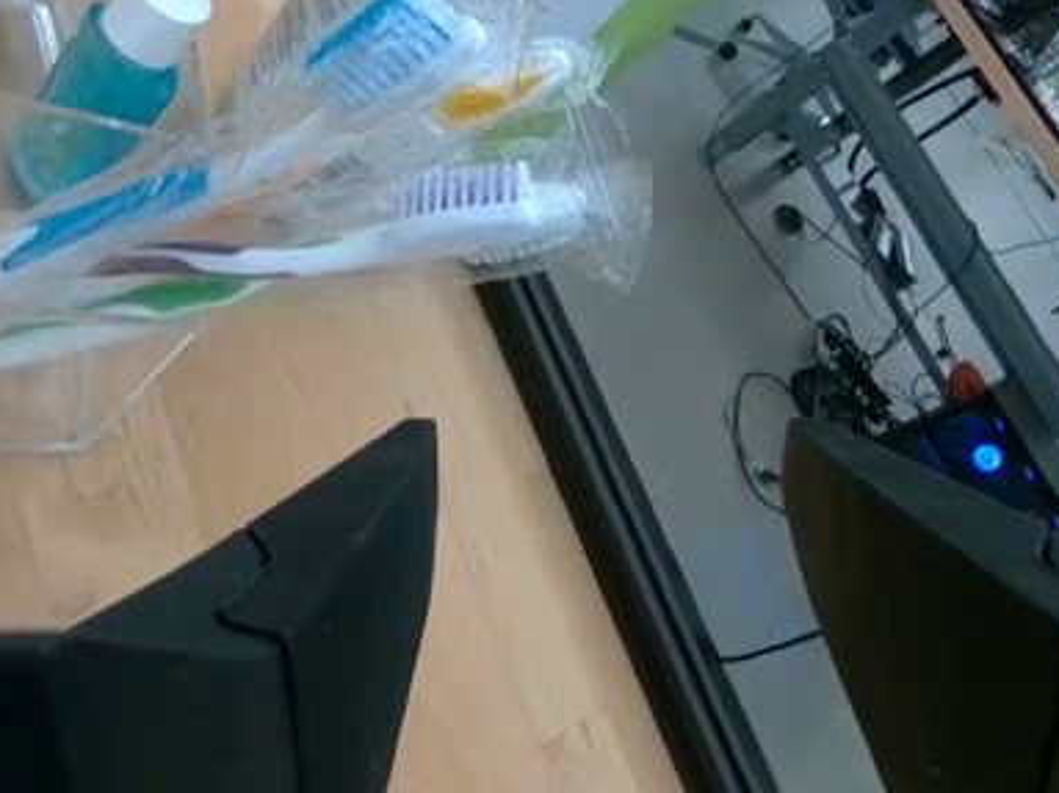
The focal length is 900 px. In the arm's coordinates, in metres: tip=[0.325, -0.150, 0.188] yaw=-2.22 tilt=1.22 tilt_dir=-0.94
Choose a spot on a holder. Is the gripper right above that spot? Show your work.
Holder: pixel (192, 161)
Where the gripper would land: below the image
Offset right in the image ≈ -0.050 m
Offset up in the image ≈ 0.074 m
Image right, in the arm's axes = (cos(yaw), sin(yaw)) = (cos(-2.22), sin(-2.22)) = (-0.605, -0.797)
Image up, in the arm's axes = (-sin(yaw), cos(yaw)) = (0.797, -0.605)
Move = offset right × image right + offset up × image up = -0.050 × (-0.605, -0.797) + 0.074 × (0.797, -0.605) = (0.089, -0.005) m
Target = tip + move = (0.325, -0.150) + (0.089, -0.005) = (0.414, -0.155) m
Length of the move = √(0.089² + (-0.005)²) = 0.089 m
Lined up (within 0.02 m)? 0.089 ≥ 0.02, so no
